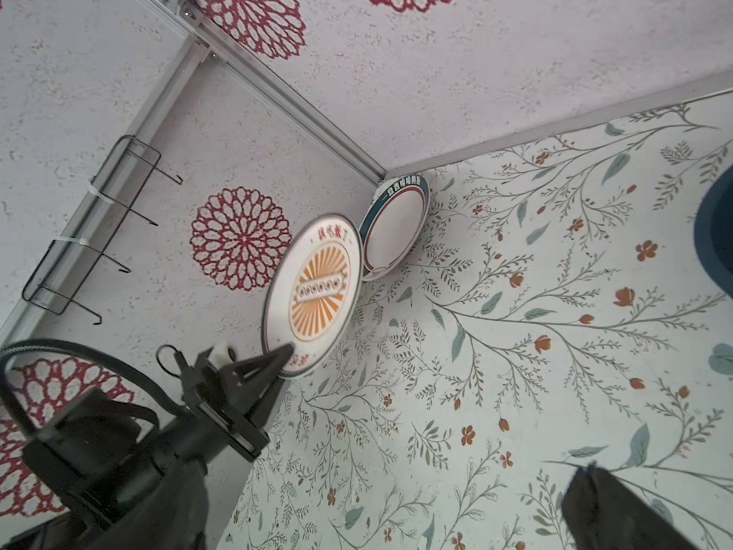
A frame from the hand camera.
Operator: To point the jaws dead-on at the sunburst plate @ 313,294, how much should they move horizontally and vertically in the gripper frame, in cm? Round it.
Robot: left by 9 cm, then down by 14 cm
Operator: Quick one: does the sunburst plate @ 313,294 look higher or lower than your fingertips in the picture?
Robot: higher
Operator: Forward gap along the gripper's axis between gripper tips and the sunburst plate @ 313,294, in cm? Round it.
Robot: approx. 33 cm
